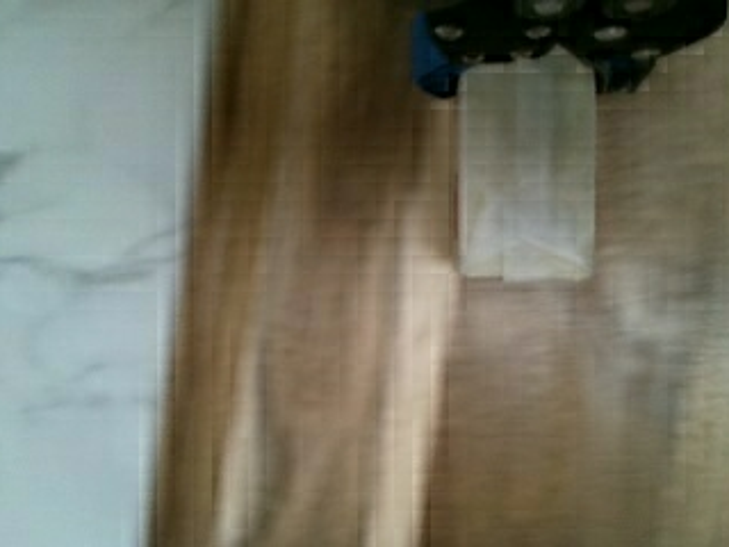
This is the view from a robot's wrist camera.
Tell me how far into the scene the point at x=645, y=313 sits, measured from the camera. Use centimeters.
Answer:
Somewhere near 21.3 centimeters.
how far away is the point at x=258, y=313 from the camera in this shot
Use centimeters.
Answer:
Roughly 23.5 centimeters.
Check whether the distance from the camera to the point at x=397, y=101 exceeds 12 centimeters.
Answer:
yes
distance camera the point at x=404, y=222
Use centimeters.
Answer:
Estimated at 22.5 centimeters.
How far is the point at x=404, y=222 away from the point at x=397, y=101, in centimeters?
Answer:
They're about 3.9 centimeters apart.
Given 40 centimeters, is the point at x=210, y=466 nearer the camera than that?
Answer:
yes
